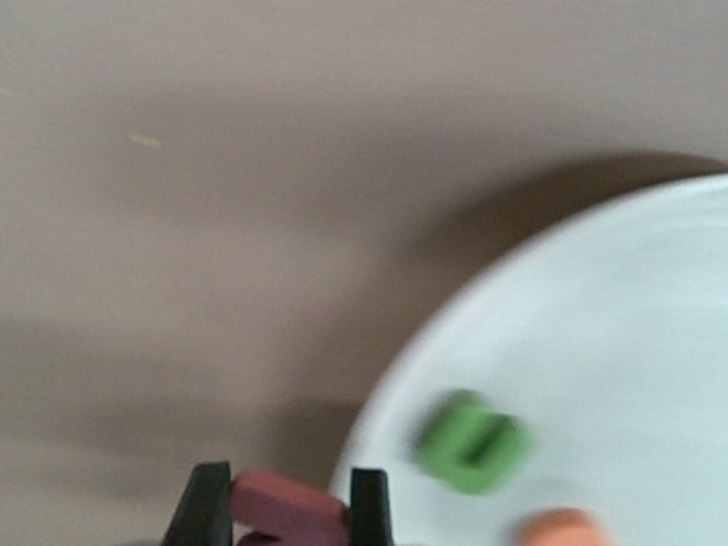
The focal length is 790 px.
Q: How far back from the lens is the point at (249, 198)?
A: Relative to the camera, the point at (249, 198) sits at a depth of 19.1cm.
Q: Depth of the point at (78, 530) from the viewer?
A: Measured from the camera, the point at (78, 530) is 21.7cm away.
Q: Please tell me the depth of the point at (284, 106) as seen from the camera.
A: In this image, the depth of the point at (284, 106) is roughly 18.5cm.
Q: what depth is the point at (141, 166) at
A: The distance from the camera to the point at (141, 166) is 18.5cm.
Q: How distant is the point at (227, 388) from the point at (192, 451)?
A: Between the point at (192, 451) and the point at (227, 388), the distance is 2.1cm.
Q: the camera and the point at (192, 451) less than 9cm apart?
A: nope
